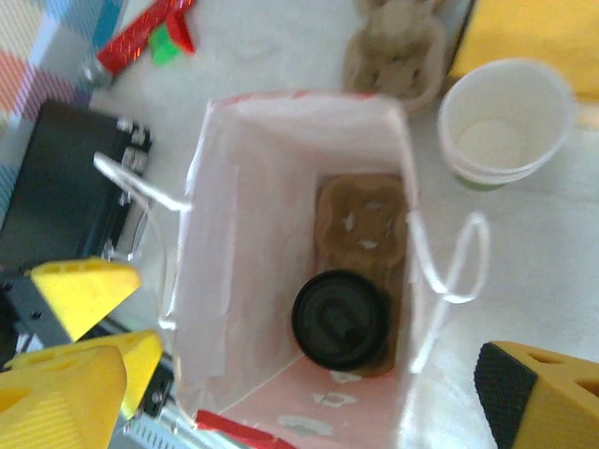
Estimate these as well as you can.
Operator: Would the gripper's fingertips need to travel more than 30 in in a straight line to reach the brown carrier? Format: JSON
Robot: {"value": false}
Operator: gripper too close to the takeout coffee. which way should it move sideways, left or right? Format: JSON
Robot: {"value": "left"}
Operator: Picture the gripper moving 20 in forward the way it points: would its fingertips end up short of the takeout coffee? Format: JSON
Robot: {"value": false}
